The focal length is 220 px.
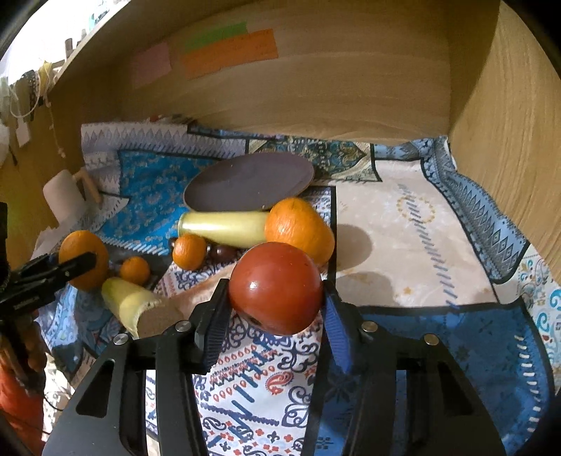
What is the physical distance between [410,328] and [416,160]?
0.31 m

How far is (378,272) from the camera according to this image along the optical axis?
167mm

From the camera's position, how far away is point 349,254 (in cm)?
19.4

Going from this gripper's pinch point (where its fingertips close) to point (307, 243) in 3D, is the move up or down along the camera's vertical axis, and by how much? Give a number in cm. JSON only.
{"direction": "up", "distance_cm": 2.8}

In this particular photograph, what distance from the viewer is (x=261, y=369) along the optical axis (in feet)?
0.38

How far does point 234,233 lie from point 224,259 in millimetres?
27

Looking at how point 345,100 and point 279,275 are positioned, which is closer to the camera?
point 279,275

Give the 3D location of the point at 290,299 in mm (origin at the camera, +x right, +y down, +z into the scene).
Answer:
(7, 29, 91)

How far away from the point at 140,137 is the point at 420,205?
46.1 cm

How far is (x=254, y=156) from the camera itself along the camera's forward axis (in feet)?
1.23

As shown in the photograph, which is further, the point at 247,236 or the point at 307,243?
the point at 247,236

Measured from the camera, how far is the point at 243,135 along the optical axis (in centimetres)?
39.0

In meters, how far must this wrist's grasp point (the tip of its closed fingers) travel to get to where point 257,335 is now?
0.04

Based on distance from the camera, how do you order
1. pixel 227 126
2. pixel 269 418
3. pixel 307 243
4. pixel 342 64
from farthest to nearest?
pixel 227 126
pixel 342 64
pixel 307 243
pixel 269 418

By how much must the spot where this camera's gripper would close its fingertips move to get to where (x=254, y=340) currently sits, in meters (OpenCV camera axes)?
(-0.016, 0.039, 0.010)

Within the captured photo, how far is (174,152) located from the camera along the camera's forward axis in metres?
0.35

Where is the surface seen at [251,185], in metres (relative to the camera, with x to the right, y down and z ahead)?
(-0.035, -0.070, 0.319)

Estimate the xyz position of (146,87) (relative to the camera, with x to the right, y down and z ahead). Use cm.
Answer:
(-31.2, -35.4, 37.0)

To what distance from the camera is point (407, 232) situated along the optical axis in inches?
8.02

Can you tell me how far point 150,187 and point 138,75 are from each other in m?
0.31

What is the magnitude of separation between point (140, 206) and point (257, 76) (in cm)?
32.1

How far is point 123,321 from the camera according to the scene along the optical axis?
11.3 centimetres

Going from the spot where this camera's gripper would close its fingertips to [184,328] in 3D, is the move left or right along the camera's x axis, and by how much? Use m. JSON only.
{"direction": "left", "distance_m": 0.036}

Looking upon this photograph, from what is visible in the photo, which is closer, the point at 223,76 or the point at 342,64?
the point at 342,64

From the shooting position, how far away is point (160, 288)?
7.49 inches

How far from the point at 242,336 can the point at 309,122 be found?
0.37 meters

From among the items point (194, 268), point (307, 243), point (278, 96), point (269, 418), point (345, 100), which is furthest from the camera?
point (278, 96)
